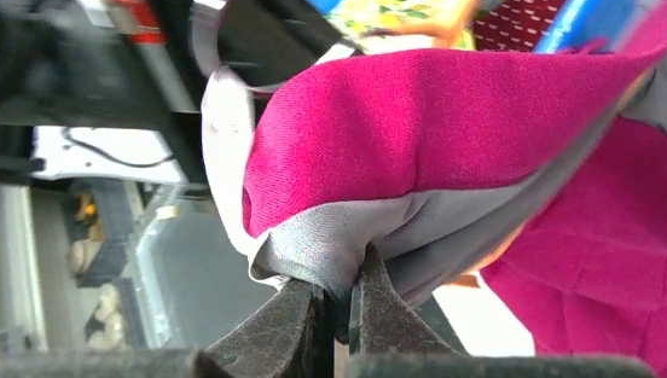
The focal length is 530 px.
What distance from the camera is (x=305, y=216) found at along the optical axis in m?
0.119

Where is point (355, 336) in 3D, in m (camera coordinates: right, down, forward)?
(0.004, 0.024, 0.084)

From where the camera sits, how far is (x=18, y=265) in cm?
230.9

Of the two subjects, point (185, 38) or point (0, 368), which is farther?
point (185, 38)

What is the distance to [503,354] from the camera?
0.489 metres

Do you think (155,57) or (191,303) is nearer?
(155,57)

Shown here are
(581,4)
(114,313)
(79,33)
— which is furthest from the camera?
(114,313)

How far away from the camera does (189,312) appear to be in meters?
0.912

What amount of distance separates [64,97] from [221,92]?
2.78 inches

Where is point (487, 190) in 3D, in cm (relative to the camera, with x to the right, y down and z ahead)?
(4.2, 0.0, 14.1)

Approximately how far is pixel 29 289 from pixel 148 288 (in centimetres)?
147.7

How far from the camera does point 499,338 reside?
49.3 cm

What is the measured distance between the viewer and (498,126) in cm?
13.7

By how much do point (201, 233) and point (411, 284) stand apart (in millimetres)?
810

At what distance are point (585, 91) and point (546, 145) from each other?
19mm

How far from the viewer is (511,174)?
0.458 ft

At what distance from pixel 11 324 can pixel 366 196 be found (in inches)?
97.92

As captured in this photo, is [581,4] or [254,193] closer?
[254,193]

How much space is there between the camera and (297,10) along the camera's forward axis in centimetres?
19.2

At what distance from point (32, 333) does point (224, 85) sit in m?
2.257

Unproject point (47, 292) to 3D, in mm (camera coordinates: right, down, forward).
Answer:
(-1356, 496, 2571)

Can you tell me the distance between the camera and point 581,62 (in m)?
0.141

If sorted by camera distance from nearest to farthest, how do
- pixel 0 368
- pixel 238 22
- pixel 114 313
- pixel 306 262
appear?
pixel 0 368 → pixel 306 262 → pixel 238 22 → pixel 114 313
